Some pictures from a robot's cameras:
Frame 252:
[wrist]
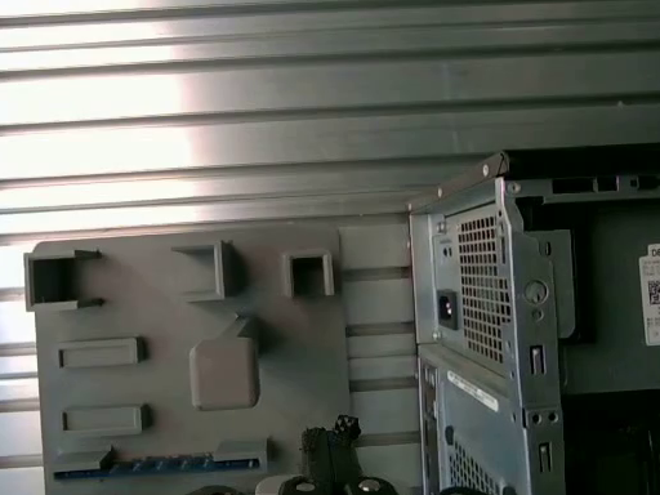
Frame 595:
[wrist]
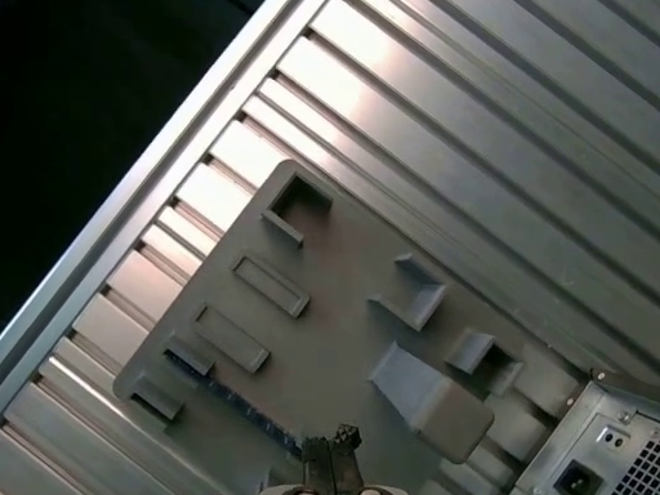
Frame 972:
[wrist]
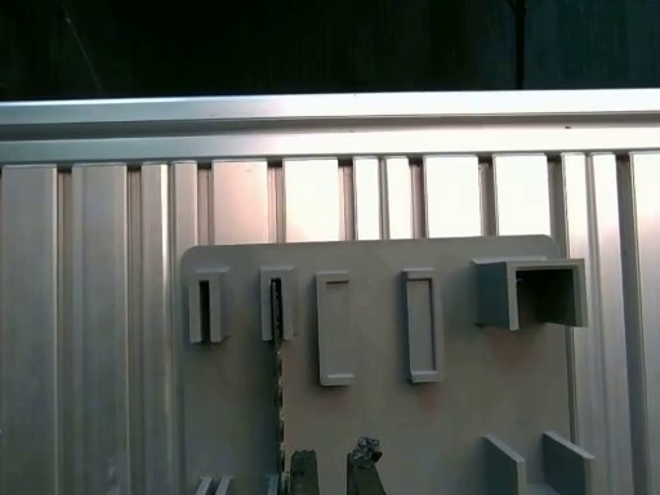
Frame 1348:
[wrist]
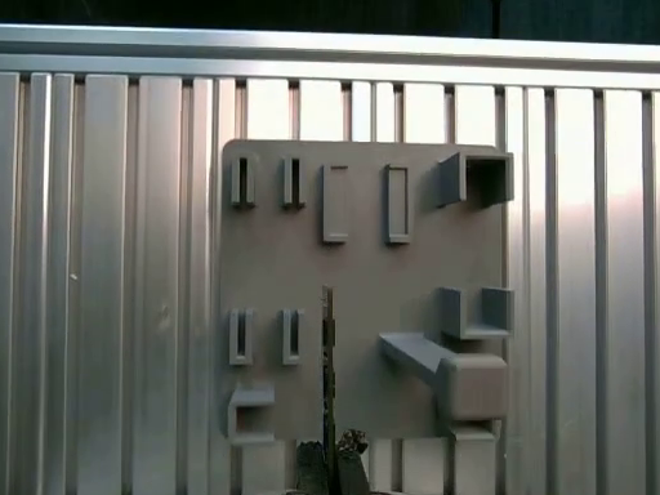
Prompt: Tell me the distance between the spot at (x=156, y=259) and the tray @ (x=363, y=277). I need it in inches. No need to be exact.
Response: Roughly 6 inches.

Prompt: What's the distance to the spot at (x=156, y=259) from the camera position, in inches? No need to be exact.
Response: Roughly 14 inches.

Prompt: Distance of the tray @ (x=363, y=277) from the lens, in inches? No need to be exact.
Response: Roughly 15 inches.

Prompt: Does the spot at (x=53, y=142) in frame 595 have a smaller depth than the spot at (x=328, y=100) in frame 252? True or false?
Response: False.

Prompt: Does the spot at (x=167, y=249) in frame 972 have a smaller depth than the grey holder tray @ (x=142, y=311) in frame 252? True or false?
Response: True.

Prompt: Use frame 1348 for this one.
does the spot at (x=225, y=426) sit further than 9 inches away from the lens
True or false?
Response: True.

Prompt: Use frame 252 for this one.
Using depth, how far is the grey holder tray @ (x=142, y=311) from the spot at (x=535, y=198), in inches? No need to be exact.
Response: Roughly 10 inches.

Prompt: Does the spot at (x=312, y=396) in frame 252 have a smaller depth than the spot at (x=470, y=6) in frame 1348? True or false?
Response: True.

